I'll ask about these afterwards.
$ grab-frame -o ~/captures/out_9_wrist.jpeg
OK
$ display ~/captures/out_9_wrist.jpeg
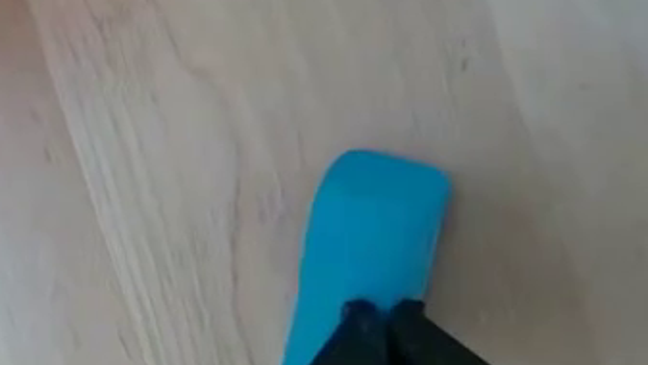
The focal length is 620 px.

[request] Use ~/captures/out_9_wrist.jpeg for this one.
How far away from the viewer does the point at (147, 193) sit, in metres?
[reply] 0.112
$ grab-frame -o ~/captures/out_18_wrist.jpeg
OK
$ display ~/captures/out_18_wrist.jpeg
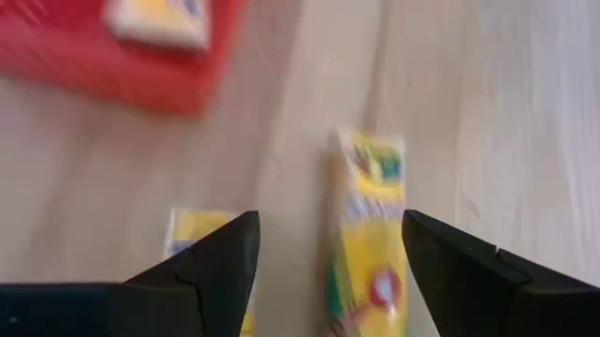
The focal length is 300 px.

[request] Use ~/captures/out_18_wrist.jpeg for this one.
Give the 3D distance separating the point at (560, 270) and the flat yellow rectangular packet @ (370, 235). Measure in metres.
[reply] 0.115
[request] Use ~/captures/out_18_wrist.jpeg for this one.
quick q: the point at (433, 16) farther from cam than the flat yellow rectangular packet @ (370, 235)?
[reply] yes
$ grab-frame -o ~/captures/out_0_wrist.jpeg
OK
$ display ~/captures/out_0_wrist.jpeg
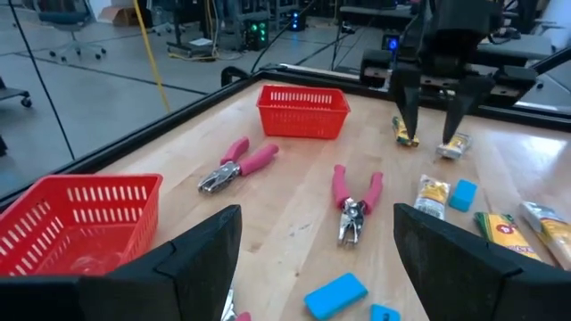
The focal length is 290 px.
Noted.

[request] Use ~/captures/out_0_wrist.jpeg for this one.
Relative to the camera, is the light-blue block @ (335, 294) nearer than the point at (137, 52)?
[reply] yes
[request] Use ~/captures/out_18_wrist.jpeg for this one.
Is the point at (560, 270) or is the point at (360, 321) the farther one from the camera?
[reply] point at (560, 270)
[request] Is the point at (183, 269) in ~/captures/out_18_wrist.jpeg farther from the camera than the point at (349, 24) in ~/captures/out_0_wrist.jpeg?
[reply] no
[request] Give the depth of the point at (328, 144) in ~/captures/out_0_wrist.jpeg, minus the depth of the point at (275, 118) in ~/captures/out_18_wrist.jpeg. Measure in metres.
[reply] 0.328
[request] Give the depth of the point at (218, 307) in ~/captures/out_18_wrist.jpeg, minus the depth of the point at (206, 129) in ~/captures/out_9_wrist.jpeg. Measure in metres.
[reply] -0.037
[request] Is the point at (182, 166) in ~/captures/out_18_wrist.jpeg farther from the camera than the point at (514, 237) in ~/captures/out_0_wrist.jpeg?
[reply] no
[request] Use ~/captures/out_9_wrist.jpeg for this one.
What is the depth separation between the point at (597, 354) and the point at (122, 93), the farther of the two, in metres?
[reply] 0.025
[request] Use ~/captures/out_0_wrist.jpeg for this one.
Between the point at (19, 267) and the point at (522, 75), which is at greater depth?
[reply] point at (522, 75)
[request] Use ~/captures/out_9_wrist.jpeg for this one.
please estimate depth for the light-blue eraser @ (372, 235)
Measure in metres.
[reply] 0.094
